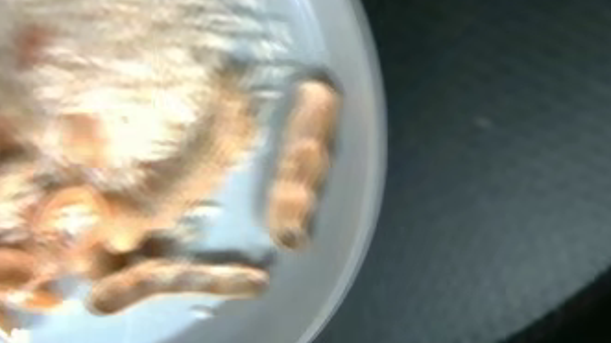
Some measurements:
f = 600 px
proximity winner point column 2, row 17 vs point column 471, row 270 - Point column 2, row 17
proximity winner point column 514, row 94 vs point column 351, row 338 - Point column 514, row 94
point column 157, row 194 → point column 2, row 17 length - 6 cm
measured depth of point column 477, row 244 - 18 cm
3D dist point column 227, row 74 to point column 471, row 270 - 10 cm
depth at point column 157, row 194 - 17 cm
